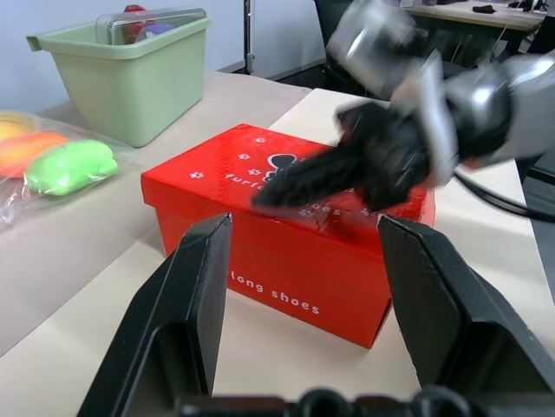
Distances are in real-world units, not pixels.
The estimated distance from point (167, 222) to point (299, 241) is 119 mm.
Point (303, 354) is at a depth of 244 mm.
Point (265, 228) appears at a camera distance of 231 mm.
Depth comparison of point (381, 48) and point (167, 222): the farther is point (167, 222).
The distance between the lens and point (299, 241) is 223 mm.
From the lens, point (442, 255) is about 71 mm away.
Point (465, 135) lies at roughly 198 mm from the camera.
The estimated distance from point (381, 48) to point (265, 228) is 135 mm.
